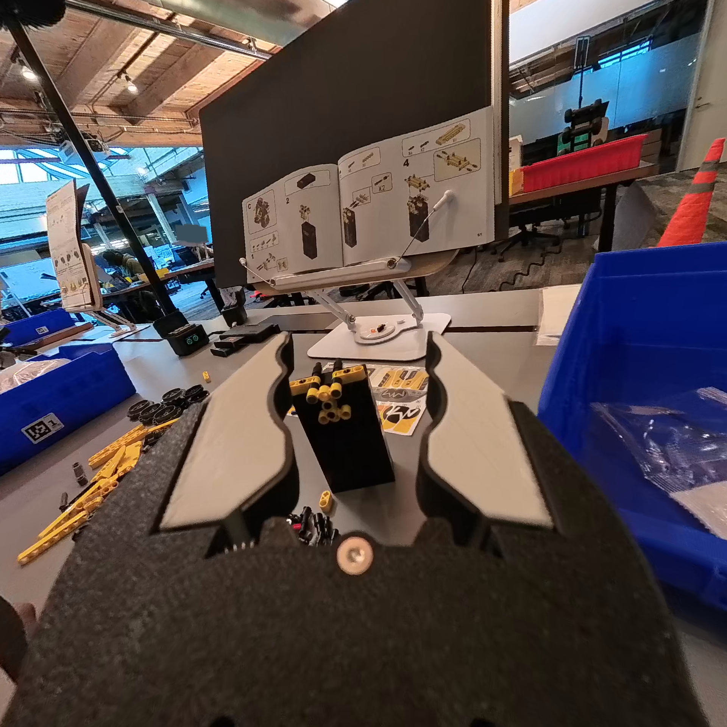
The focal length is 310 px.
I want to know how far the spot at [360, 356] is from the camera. It's roughly 478 millimetres from the lens.
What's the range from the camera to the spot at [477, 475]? Roughly 71 millimetres.
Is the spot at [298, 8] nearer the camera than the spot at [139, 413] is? no
